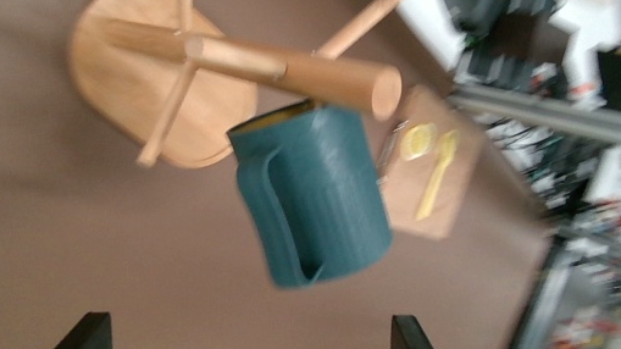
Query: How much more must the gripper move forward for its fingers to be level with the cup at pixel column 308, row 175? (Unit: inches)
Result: 3 inches along the approach axis.
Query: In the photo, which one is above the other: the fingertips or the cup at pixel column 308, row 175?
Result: The cup at pixel column 308, row 175 appears above the fingertips in the photo.
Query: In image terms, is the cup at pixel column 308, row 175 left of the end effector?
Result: no
